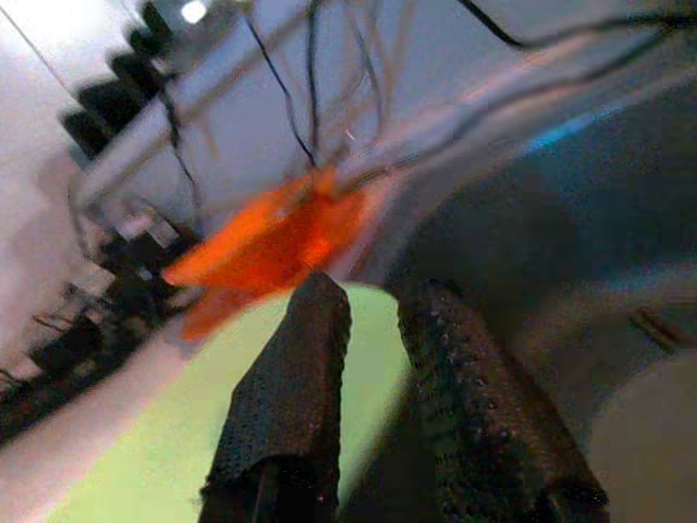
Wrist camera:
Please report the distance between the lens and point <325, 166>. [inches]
~16.0 inches.
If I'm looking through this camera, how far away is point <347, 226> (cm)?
~39.3 centimetres.
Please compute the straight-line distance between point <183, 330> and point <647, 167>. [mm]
~428 millimetres.
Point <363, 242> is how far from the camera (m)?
~0.381 metres.
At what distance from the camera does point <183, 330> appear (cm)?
~42.7 centimetres.
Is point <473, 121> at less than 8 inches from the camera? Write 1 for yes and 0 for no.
0
